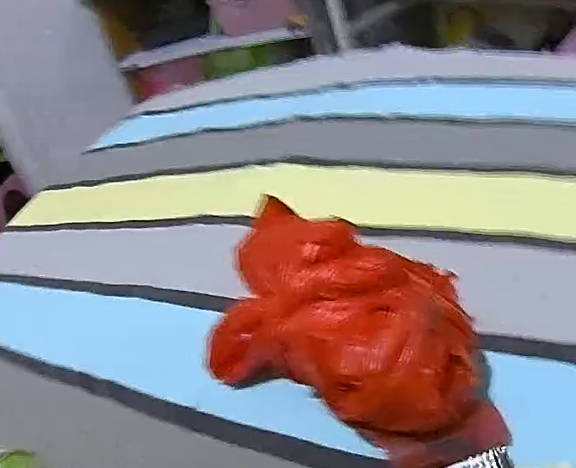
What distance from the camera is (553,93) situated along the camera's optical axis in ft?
0.908

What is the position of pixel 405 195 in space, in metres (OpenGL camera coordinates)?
(0.052, 0.018, -0.235)

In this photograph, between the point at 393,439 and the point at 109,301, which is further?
the point at 109,301

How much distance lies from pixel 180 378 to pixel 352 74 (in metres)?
0.267

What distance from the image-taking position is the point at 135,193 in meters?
0.348

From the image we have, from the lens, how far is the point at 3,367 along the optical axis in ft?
0.833

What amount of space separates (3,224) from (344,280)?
2.207m

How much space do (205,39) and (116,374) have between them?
3.802 feet

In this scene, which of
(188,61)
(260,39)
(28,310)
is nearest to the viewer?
(28,310)

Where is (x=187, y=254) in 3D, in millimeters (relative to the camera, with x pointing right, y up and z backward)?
(-50, -8, -260)

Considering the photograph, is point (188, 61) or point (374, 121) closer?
point (374, 121)

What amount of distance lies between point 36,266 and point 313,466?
26.3cm

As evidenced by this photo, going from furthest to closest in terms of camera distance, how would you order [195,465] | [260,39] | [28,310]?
[260,39]
[28,310]
[195,465]

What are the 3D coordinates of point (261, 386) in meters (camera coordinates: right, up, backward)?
(-0.010, -0.051, -0.175)

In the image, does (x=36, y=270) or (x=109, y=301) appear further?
(x=36, y=270)

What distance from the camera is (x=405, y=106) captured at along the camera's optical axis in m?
0.312

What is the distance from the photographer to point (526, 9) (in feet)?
3.346

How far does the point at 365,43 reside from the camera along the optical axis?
105.1 cm

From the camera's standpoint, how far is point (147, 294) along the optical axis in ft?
0.808

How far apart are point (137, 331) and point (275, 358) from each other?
0.096 meters

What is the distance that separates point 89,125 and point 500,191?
4.577 feet

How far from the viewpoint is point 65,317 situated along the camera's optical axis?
10.37 inches

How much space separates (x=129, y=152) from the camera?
0.423m
